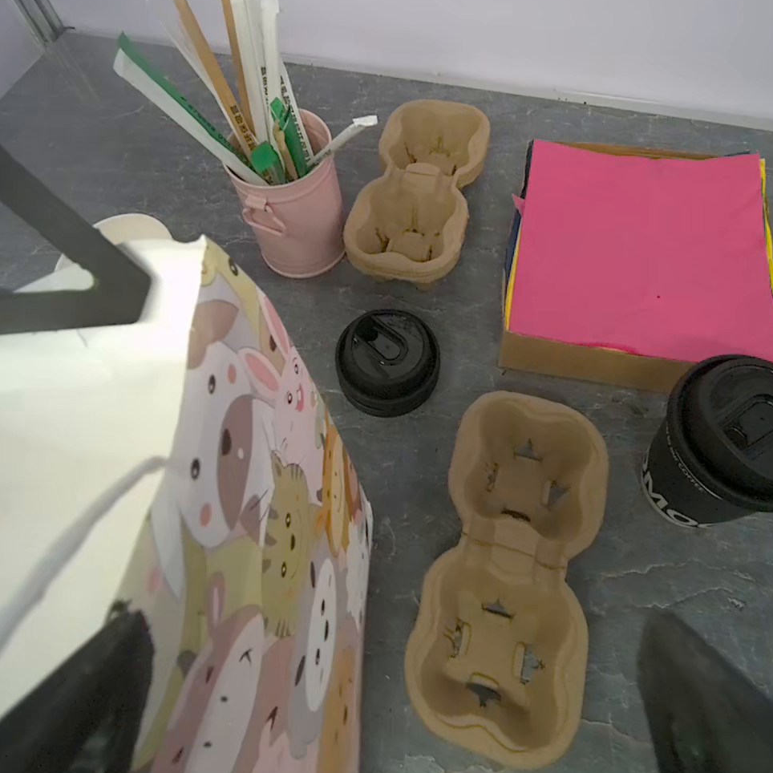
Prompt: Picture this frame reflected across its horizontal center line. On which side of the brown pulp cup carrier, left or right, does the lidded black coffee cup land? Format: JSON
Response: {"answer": "right"}

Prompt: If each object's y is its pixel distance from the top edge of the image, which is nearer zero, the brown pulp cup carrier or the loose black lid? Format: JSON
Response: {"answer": "the loose black lid"}

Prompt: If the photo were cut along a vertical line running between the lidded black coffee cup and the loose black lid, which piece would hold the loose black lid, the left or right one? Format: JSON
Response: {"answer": "left"}

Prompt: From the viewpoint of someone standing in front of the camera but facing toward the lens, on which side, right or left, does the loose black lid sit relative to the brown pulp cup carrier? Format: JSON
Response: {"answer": "right"}

